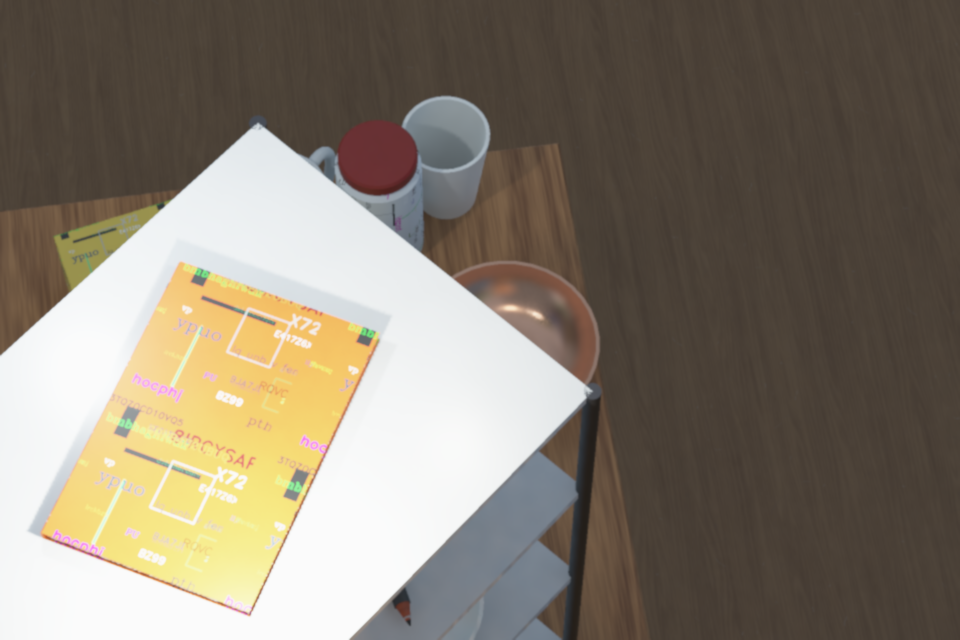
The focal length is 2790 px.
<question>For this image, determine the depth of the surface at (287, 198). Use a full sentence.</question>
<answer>The camera's distance to the surface at (287, 198) comes out to 1.90 m.</answer>
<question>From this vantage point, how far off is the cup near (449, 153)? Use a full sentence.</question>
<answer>The depth at the cup near (449, 153) is 2.45 m.</answer>
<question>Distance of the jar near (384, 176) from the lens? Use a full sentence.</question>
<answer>The depth at the jar near (384, 176) is 2.29 m.</answer>
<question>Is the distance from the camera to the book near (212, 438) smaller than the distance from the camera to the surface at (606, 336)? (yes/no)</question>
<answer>yes</answer>
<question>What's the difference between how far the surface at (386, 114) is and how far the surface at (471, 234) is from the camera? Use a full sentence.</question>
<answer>Along the optical axis, the surface at (386, 114) is offset behind the surface at (471, 234) by 1.13 m.</answer>
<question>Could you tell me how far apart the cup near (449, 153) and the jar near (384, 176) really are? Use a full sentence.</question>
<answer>distance from the cup near (449, 153) to the jar near (384, 176) is roughly 0.17 m</answer>
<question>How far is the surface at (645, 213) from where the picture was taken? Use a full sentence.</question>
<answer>The surface at (645, 213) lies at roughly 3.50 m from the camera.</answer>
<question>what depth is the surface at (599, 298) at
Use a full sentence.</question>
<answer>The camera sees the surface at (599, 298) at a depth of 3.45 m.</answer>
